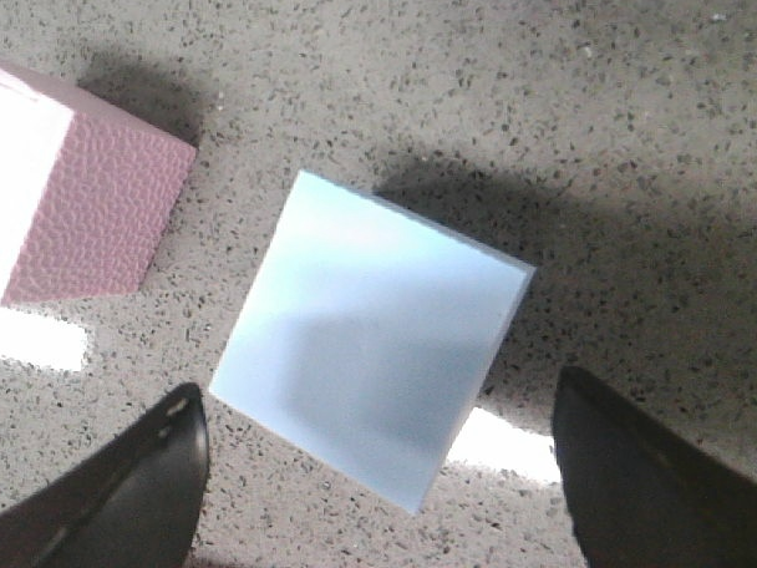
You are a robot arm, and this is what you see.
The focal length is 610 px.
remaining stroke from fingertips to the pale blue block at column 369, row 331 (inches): 1.0
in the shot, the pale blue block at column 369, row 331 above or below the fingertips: above
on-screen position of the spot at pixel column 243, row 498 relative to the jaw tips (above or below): below
